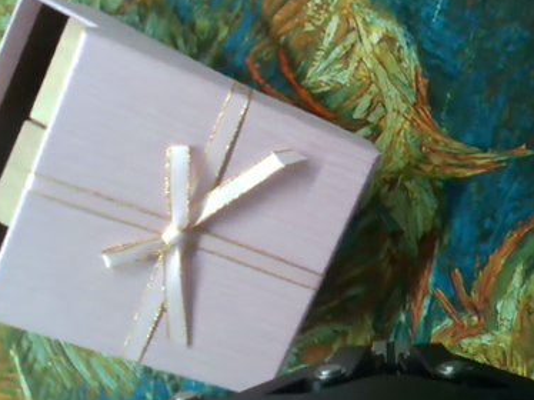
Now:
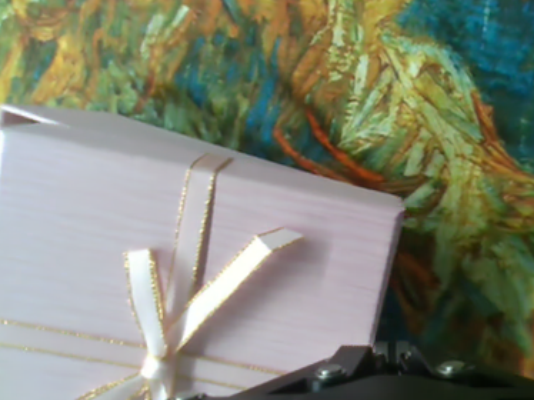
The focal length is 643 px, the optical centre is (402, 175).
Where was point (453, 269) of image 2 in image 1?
[373, 194]
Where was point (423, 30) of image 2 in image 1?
[387, 9]
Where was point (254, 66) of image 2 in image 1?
[239, 0]
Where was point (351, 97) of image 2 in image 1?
[320, 47]
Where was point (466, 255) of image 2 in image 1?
[385, 185]
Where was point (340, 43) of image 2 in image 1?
[318, 1]
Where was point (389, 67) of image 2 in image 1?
[355, 31]
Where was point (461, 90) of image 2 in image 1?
[408, 62]
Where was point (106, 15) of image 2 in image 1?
out of view
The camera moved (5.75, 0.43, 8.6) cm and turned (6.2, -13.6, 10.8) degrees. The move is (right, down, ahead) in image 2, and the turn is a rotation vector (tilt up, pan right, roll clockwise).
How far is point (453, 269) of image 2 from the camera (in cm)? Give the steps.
Same point in image 1: (373, 194)
Lens distortion: small
Without the rotation = (373, 194) rotated by (-6.2, 13.6, -10.8) degrees = (538, 256)
Shift in x = 538 - 453 = 85 px
Pixels from centre = 538 - 402 = 136 px
Depth = (focal length * move right - pixels from centre * move ahead) / shift = (643 * 5.75 - 136 * 8.6) / 85 = (3697.25 - 1169.6) / 85 = 2527.65 / 85 = 29.7 cm
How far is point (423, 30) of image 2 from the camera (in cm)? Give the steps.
Same point in image 1: (387, 9)
Lens distortion: small
Without the rotation = (387, 9) rotated by (-6.2, 13.6, -10.8) degrees = (515, 70)
Shift in x = 515 - 423 = 92 px
Pixels from centre = 515 - 402 = 113 px
Depth = (focal length * move right - pixels from centre * move ahead) / shift = (643 * 5.75 - 113 * 8.6) / 92 = (3697.25 - 971.8) / 92 = 2725.45 / 92 = 29.6 cm
